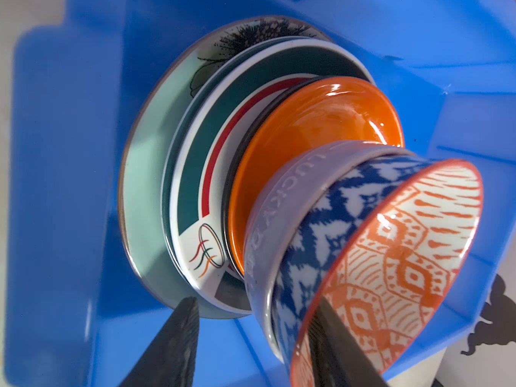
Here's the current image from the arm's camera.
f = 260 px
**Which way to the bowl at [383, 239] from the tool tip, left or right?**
Should be right.

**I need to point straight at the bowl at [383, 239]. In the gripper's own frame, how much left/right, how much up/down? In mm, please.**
Move 89 millimetres right and 24 millimetres down.

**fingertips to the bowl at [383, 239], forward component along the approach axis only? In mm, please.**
Roughly 67 millimetres ahead of the tips.

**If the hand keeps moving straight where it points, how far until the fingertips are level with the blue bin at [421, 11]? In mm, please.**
Around 108 millimetres forward.

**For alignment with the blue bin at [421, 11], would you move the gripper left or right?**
Right for the blue bin at [421, 11].

